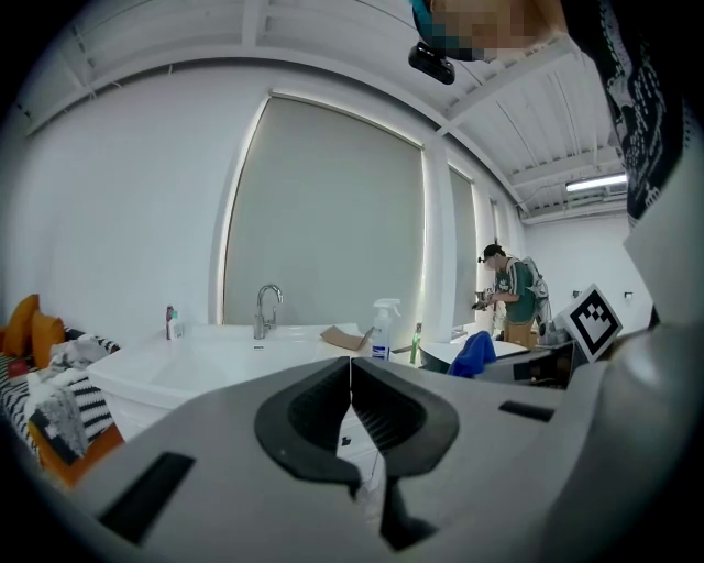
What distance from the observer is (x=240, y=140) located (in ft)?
2.32

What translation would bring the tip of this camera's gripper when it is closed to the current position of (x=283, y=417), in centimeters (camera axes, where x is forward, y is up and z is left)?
(-6.3, 0.4, 3.2)

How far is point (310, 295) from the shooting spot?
1028 mm

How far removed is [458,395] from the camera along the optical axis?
0.06 meters

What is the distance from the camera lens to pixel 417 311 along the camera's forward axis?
4.733ft

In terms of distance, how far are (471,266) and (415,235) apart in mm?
1063

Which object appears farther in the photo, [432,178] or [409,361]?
[432,178]

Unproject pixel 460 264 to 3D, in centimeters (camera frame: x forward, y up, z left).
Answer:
(170.7, 18.2, -127.8)

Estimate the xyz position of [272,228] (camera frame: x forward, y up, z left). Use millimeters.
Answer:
(924, 314, 464)

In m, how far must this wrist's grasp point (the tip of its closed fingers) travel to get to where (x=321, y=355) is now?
0.60

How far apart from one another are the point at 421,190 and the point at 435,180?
16.3cm

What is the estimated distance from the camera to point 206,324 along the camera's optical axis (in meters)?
0.64

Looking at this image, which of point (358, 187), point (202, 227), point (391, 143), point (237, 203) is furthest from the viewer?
point (391, 143)

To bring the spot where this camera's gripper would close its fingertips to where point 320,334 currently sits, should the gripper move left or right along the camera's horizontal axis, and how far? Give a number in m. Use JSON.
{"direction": "left", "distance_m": 0.148}

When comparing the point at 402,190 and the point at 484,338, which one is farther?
the point at 402,190

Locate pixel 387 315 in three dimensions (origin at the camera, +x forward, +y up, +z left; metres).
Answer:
(0.542, -0.117, -0.128)

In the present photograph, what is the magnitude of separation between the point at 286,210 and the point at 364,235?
0.56 metres

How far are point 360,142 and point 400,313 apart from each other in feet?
4.91

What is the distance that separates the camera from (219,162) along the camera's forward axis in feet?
2.12

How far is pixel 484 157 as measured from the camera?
1476 millimetres

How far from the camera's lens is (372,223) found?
3.959 ft

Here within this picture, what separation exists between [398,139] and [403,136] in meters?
0.06

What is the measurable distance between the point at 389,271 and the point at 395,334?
54.1 centimetres

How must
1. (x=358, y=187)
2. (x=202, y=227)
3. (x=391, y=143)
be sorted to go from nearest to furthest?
(x=202, y=227)
(x=358, y=187)
(x=391, y=143)

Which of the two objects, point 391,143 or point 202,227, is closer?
point 202,227

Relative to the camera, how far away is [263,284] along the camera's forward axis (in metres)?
0.91

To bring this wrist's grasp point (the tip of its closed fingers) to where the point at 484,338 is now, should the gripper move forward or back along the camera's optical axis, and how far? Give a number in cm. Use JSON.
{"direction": "forward", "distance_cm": 5.6}
